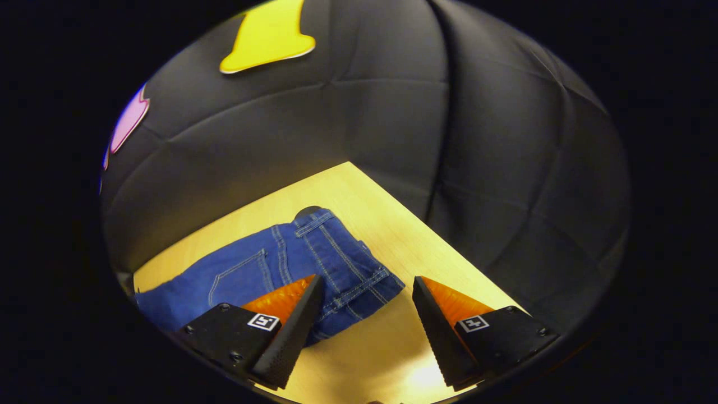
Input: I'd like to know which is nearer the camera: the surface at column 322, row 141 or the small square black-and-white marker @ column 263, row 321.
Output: the small square black-and-white marker @ column 263, row 321
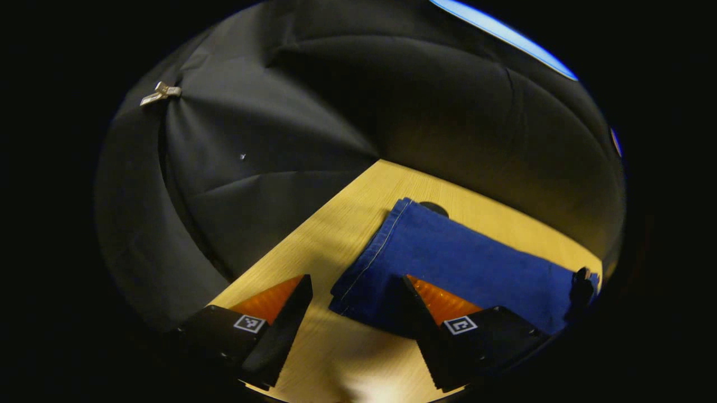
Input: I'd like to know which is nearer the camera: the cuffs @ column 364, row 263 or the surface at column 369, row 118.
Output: the cuffs @ column 364, row 263
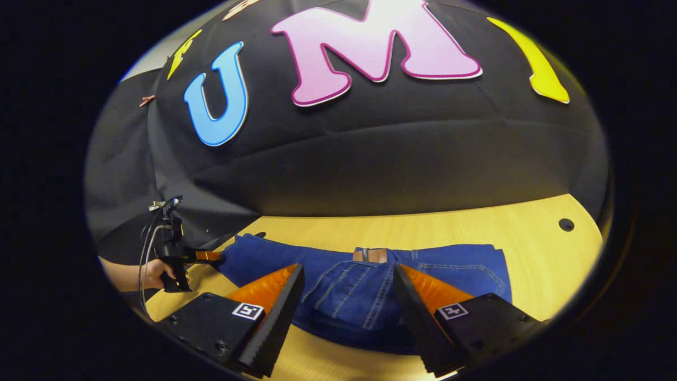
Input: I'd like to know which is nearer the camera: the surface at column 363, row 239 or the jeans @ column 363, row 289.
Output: the jeans @ column 363, row 289
